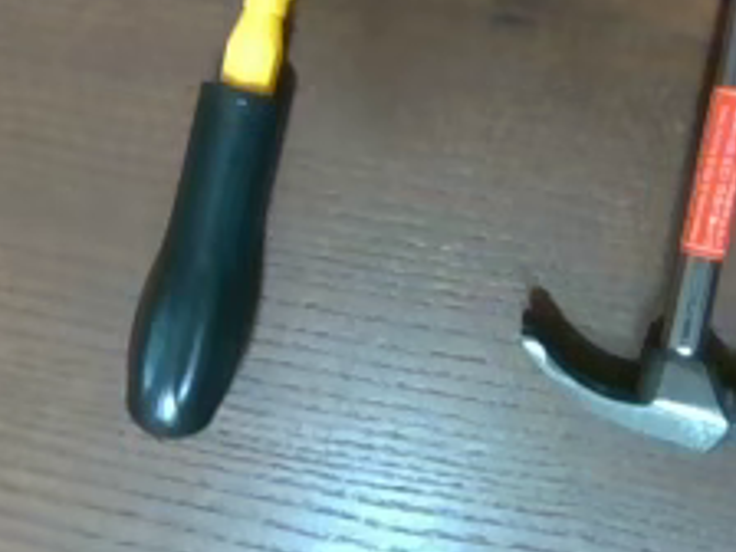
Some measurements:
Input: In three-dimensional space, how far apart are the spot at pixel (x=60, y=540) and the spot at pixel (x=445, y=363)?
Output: 100 mm
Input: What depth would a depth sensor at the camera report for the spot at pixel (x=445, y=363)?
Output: 242 mm
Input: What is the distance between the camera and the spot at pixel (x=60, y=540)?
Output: 261 mm
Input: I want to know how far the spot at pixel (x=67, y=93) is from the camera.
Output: 246 mm
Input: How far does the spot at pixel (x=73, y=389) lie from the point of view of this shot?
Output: 256 mm
